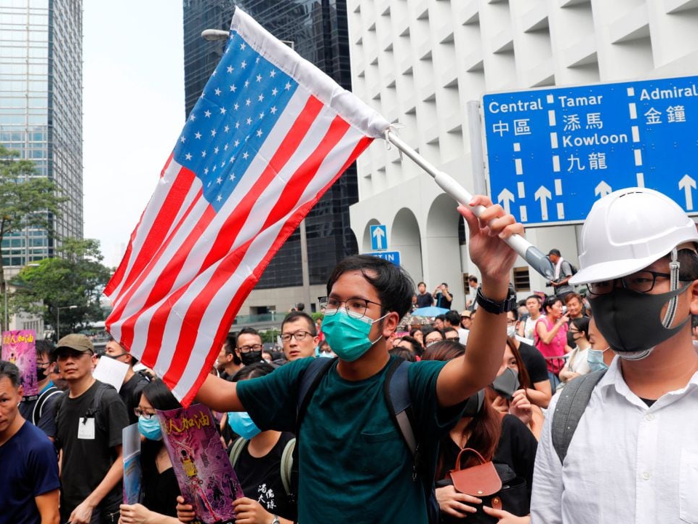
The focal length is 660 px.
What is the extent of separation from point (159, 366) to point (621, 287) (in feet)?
7.11

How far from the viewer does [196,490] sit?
10.9 feet

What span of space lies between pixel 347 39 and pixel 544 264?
188 feet

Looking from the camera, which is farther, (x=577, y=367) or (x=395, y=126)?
(x=577, y=367)

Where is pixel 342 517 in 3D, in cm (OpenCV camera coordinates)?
(-2, 91, 237)

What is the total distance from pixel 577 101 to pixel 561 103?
198mm

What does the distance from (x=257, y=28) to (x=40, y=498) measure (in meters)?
2.82

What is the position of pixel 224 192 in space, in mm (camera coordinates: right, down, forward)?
(-625, -348, 3322)

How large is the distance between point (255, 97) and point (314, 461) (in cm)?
181

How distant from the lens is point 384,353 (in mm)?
2677

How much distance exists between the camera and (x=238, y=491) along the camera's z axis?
3.31 meters

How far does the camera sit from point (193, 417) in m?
3.32

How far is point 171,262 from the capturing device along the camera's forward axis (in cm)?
336

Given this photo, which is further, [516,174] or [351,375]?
[516,174]

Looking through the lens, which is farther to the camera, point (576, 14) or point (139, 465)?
point (576, 14)

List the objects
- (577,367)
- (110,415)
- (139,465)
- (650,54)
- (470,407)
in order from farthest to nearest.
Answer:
1. (650,54)
2. (577,367)
3. (110,415)
4. (139,465)
5. (470,407)

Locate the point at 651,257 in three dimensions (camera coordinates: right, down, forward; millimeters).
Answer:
(815, -11, 1796)

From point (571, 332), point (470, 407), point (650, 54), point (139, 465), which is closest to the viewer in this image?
point (470, 407)

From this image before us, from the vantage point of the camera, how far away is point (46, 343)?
6.93 m

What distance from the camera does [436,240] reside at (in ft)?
91.7

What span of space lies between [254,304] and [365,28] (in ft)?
122

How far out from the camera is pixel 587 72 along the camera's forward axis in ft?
62.3

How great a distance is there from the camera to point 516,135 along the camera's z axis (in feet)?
27.0
